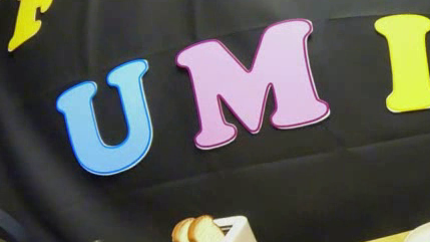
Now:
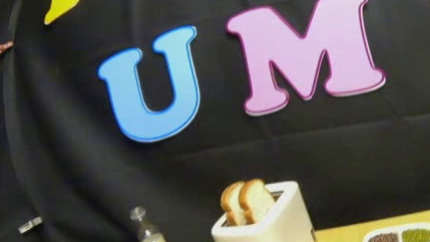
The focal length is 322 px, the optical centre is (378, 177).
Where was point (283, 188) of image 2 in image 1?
[231, 222]
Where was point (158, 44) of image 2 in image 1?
[112, 78]
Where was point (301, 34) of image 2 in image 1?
[247, 68]
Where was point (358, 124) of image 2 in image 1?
[304, 155]
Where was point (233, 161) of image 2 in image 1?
[185, 194]
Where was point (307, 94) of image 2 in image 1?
[254, 128]
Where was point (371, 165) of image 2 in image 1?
[318, 195]
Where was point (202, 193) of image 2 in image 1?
[158, 225]
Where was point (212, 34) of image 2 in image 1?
[163, 68]
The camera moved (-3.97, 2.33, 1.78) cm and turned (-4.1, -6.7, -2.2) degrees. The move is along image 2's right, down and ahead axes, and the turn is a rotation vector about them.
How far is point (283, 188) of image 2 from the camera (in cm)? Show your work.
In image 1: (231, 222)
Lens distortion: too large to triangulate
Depth by eye ≈ 64.4 cm
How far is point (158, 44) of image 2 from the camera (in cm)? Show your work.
In image 1: (112, 78)
Lens distortion: too large to triangulate
Depth by eye ≈ 63.0 cm
